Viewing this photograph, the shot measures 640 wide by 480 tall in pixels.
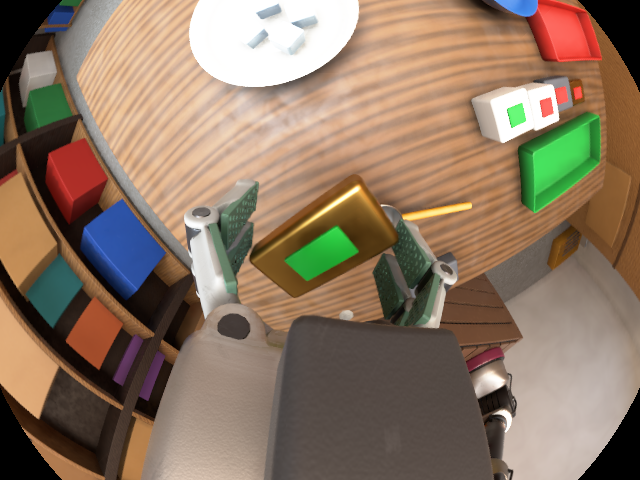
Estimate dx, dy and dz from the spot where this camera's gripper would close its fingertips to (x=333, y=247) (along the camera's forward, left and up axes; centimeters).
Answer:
(-1.4, -0.6, -0.5)

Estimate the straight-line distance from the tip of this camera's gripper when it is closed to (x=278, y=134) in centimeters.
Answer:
17.7

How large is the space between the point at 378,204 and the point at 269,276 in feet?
0.28

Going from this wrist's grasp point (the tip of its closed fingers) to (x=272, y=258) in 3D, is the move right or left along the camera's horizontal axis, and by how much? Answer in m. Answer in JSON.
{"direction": "left", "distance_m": 0.032}

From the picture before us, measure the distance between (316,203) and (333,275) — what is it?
0.163 feet

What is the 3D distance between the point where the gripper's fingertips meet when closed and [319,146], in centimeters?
16.3

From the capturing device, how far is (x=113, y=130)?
20.9 cm

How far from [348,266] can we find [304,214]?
4.4cm

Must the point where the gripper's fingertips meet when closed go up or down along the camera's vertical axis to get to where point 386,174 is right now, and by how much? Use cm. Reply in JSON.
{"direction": "up", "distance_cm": 8.7}

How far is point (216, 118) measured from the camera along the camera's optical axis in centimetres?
22.5

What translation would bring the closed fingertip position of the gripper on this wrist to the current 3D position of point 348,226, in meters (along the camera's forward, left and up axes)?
(-0.019, -0.014, 0.007)

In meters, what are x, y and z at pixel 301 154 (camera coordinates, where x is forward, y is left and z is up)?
(0.256, 0.024, 0.109)

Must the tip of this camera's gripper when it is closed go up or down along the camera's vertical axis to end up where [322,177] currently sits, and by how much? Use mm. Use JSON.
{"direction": "up", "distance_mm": 82}

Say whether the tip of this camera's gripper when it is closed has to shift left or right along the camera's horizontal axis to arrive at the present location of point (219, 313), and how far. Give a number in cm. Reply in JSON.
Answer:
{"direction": "left", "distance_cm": 2.7}

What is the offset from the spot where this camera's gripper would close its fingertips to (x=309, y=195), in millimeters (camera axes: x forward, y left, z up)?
(152, 16, 61)

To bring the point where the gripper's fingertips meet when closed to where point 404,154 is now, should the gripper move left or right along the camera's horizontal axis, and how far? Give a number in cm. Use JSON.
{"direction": "right", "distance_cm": 11.0}

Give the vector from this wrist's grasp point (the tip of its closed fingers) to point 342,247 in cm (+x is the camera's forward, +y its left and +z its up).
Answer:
(-1.4, -1.1, -0.5)

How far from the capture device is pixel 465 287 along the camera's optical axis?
625 mm

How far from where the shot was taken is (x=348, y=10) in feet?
0.41

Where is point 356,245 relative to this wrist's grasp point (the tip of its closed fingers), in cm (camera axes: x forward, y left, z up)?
(-1.2, -2.0, -0.4)
